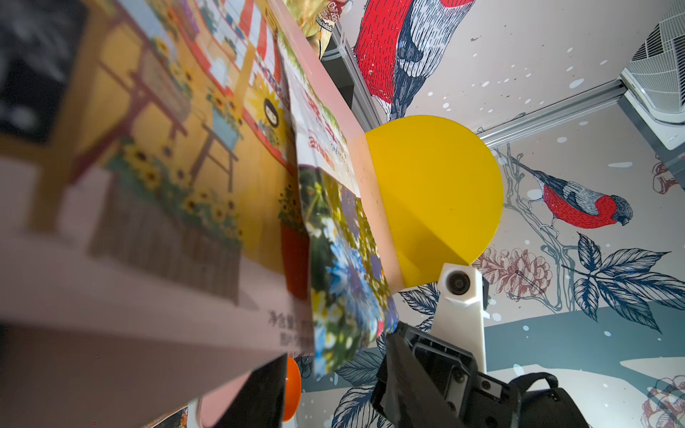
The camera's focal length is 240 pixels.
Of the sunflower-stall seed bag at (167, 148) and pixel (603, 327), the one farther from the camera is pixel (603, 327).
